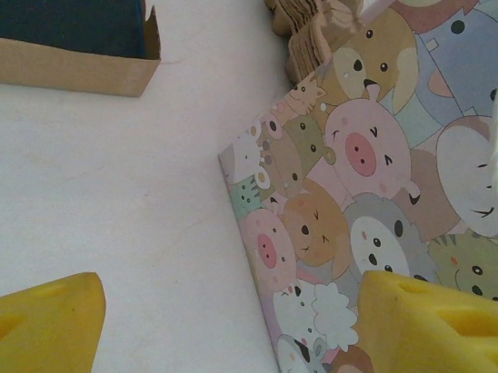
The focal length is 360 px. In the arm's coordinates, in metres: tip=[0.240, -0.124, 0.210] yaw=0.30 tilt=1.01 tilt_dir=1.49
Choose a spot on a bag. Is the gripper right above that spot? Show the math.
Bag: at (363, 175)
Going straight down, the gripper lands at: (89, 317)
Offset right in the picture: about 0.117 m
Offset up in the picture: about 0.074 m
Picture right, in the arm's axes = (cos(yaw), sin(yaw)) = (cos(0.30), sin(0.30)) = (0.955, 0.296)
Picture up, in the arm's axes = (-sin(yaw), cos(yaw)) = (-0.296, 0.955)
Move = offset right * picture right + offset up * picture up = 0.117 * (0.955, 0.296) + 0.074 * (-0.296, 0.955) = (0.090, 0.105) m
New position = tip + move = (0.240, -0.124) + (0.090, 0.105) = (0.330, -0.019) m
Distance to move = sqrt(0.090^2 + 0.105^2) = 0.138 m
Lined up (within 0.02 m)? 0.138 >= 0.02, so no
